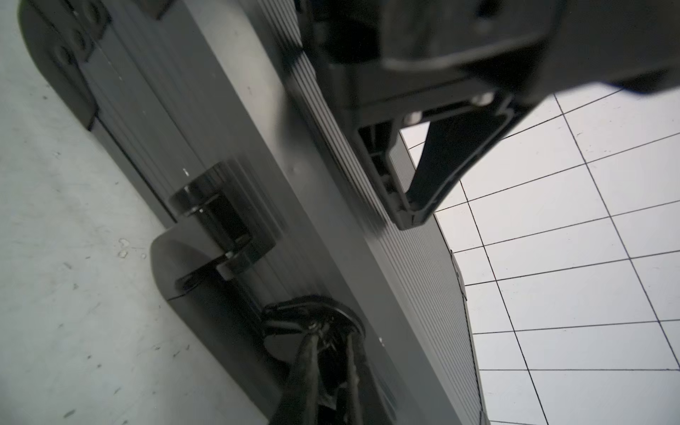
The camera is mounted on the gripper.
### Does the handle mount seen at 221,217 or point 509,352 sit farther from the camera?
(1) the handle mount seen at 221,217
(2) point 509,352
2

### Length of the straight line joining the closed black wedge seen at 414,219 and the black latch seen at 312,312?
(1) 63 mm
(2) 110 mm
1

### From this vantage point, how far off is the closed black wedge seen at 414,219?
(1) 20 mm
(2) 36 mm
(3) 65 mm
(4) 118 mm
4

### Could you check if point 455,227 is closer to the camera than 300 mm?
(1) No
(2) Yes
1

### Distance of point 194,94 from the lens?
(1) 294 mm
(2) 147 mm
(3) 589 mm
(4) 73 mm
4

